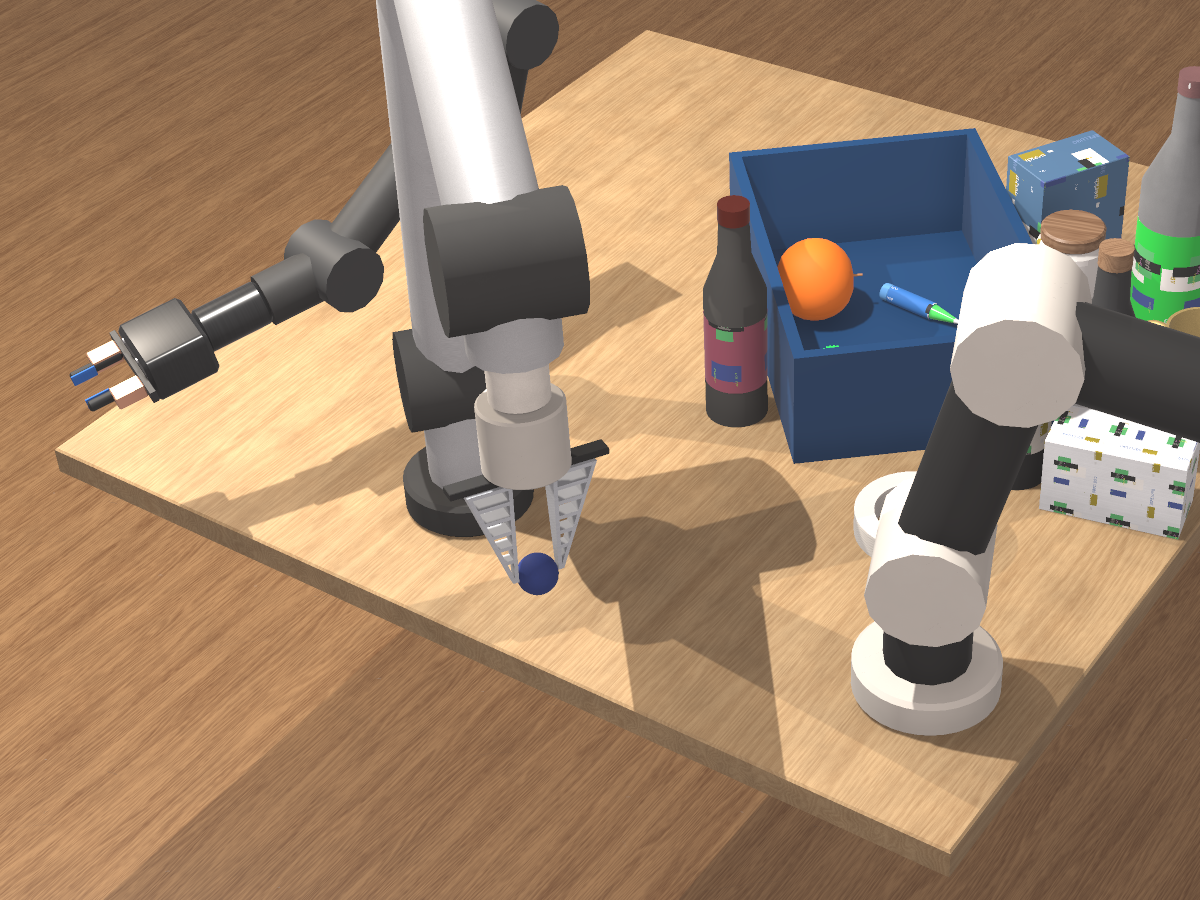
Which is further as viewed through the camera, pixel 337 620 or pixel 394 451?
pixel 337 620

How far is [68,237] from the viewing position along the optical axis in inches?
153.38

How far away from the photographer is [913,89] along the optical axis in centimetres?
416.5

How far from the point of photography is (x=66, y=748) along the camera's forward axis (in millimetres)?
2888

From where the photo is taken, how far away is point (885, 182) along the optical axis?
237.1 centimetres

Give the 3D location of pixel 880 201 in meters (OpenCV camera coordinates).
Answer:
(0.297, -0.263, 2.385)

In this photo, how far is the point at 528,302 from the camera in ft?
5.024

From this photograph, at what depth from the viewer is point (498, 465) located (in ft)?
5.304

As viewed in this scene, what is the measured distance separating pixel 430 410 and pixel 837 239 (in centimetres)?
62.4

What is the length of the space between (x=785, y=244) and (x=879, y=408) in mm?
372

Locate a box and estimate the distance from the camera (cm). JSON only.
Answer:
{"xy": [1118, 472], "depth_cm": 198.0}

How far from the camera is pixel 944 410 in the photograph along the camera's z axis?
168.0 cm

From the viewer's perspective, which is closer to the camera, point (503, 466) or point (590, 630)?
point (503, 466)

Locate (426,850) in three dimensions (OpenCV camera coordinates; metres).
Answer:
(-0.209, 0.482, 2.716)

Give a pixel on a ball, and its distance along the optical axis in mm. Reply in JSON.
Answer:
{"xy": [538, 573], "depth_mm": 1686}

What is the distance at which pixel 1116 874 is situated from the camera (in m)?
2.631

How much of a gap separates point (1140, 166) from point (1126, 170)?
29.1 centimetres

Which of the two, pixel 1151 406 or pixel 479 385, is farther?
pixel 479 385

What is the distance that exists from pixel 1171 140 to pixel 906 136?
1.107 ft
